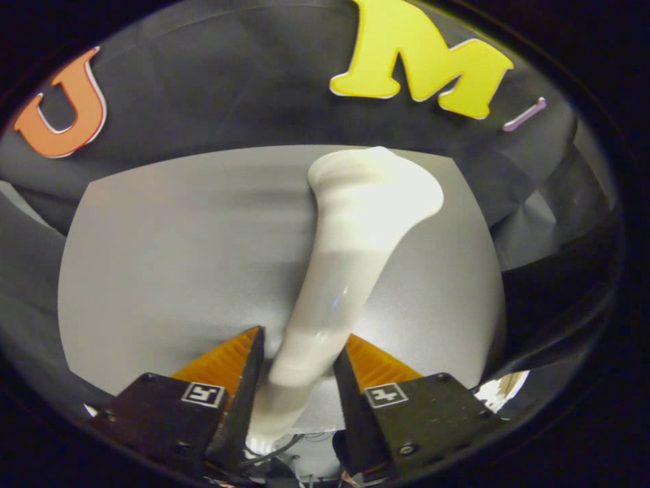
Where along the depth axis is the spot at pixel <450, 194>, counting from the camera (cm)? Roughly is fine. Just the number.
19
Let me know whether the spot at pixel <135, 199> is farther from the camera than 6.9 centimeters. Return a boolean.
True
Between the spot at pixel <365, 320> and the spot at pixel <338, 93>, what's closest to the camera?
spot at pixel <365, 320>
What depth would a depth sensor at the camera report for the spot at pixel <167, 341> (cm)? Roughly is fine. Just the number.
10
